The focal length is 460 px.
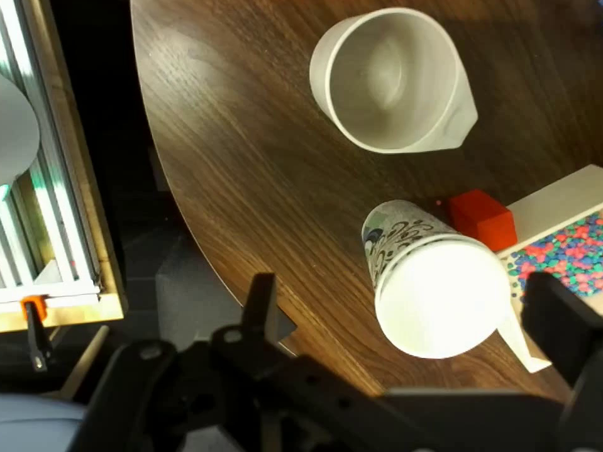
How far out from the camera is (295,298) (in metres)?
0.43

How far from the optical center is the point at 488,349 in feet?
1.57

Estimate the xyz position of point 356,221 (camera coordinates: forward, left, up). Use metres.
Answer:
(0.408, -0.049, 0.004)

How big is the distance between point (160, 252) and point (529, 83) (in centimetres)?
124.7

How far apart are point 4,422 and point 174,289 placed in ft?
1.94

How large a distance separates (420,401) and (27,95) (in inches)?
22.80

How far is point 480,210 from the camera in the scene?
0.37 m

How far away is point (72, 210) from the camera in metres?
0.59

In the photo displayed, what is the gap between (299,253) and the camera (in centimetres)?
41.5

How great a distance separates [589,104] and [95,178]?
0.57m

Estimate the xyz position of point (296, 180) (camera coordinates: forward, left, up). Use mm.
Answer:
(387, 4, 38)

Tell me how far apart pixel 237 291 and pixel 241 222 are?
0.225 ft

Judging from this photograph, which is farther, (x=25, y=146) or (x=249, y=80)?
(x=25, y=146)

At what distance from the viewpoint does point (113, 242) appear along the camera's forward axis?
2.223 ft

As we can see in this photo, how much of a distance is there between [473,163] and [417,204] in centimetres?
5.9

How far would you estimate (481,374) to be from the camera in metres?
0.49

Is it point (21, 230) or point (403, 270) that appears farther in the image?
point (21, 230)

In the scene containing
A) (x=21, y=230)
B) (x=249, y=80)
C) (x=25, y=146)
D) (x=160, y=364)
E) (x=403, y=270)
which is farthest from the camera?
(x=21, y=230)

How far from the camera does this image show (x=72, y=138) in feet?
1.87

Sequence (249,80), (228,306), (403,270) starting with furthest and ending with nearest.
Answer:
(228,306) > (249,80) > (403,270)

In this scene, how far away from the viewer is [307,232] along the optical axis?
0.41 m

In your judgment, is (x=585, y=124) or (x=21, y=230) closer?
(x=585, y=124)

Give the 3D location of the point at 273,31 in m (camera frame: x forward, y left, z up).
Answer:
(0.341, 0.020, 0.143)
